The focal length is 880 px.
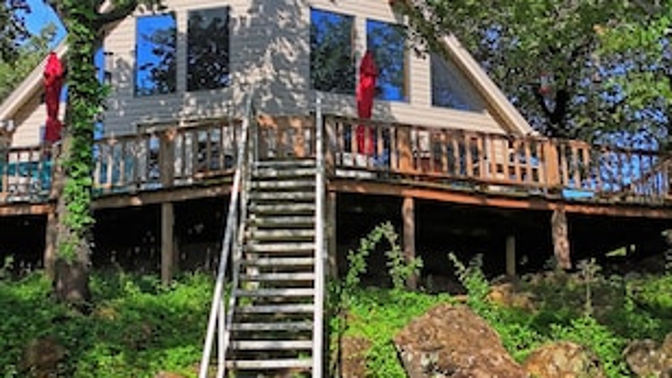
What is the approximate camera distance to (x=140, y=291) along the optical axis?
13.4 metres

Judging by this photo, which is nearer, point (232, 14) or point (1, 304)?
point (1, 304)

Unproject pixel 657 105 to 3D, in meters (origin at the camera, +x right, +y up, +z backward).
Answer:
(8.00, 2.05, -22.14)

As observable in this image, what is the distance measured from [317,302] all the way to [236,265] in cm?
133

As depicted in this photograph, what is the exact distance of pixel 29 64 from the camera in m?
35.4

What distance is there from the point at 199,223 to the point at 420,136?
4.38 metres

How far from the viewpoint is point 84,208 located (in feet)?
40.5

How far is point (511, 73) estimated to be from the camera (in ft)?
75.5

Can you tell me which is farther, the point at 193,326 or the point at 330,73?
the point at 330,73

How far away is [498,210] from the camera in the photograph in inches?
602

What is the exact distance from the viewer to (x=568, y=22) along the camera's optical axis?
1069 centimetres

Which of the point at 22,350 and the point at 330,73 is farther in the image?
the point at 330,73

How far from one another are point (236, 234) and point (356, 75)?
7135mm

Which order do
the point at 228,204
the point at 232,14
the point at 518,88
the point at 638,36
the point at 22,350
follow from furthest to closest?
the point at 518,88 > the point at 232,14 > the point at 228,204 > the point at 22,350 > the point at 638,36

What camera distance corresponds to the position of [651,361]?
34.4ft

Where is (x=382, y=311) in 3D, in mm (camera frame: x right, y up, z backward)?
(638, -1679, -11988)

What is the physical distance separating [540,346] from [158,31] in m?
10.9

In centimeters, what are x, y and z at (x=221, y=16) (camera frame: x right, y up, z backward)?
(-234, 350, -1788)

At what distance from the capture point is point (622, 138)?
2524cm

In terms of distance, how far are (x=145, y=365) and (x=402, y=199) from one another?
18.3ft

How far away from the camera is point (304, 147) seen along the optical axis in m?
15.0

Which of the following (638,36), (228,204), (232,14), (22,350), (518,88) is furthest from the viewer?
(518,88)

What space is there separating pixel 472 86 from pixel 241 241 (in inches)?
365
